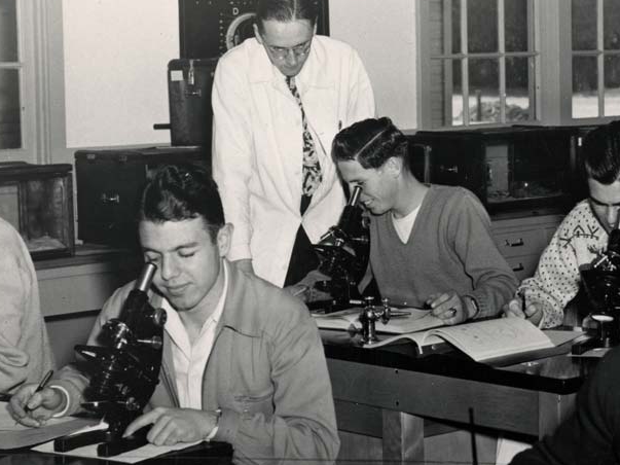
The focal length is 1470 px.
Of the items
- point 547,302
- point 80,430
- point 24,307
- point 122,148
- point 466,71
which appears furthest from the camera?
point 466,71

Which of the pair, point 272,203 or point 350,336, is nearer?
point 350,336

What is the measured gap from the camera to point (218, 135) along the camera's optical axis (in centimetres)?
485

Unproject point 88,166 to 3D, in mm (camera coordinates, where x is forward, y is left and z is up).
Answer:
(5947, 869, 262)

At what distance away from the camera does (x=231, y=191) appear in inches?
188

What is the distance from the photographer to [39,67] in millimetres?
6069

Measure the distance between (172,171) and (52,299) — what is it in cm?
288

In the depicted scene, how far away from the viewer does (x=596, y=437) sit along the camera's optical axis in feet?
7.96

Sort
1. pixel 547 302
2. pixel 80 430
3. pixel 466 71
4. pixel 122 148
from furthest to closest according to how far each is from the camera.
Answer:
pixel 466 71, pixel 122 148, pixel 547 302, pixel 80 430

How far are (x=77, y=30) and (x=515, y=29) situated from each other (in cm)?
267

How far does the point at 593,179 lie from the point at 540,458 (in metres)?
1.74

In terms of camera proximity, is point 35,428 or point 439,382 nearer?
point 35,428

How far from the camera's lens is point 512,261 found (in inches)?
268

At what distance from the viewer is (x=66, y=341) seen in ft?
19.5

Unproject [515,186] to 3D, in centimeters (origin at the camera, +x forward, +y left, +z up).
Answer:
(688, -97, 22)

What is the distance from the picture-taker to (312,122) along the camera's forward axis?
192 inches

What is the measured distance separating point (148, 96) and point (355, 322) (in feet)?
8.11

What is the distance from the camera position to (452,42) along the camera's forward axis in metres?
7.52

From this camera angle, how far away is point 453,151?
263 inches

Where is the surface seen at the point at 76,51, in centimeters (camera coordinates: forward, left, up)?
(613, 95, 74)

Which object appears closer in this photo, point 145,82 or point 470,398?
point 470,398

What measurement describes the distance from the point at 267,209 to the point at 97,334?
1.83 m

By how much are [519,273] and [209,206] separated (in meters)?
4.06
